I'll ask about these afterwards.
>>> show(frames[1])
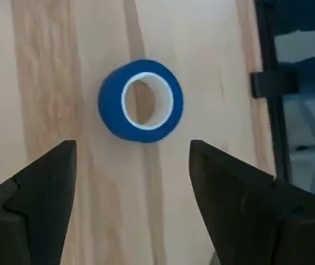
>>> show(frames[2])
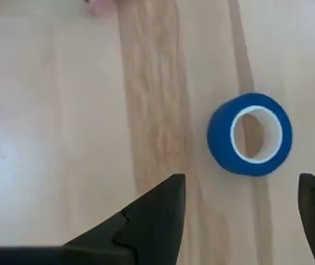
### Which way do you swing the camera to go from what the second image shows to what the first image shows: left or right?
Right

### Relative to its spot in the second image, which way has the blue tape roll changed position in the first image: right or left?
Left

